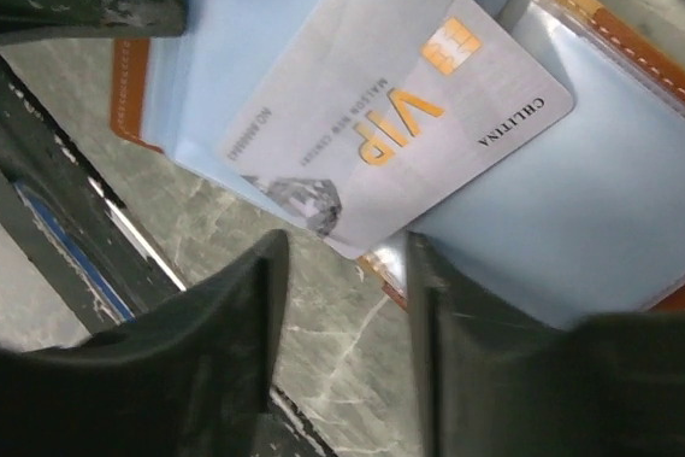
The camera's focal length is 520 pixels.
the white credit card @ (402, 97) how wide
5.5 centimetres.
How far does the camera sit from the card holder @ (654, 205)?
11.7 centimetres.
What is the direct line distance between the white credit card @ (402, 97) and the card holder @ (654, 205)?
6.2 centimetres.
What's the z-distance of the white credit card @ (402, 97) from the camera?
12.2 centimetres.
